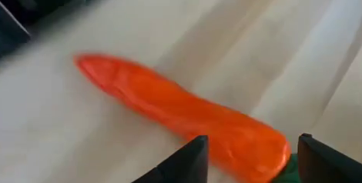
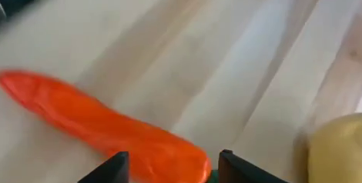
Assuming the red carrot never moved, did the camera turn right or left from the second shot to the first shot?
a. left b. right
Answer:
a
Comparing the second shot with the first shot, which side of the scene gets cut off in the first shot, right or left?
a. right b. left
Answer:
a
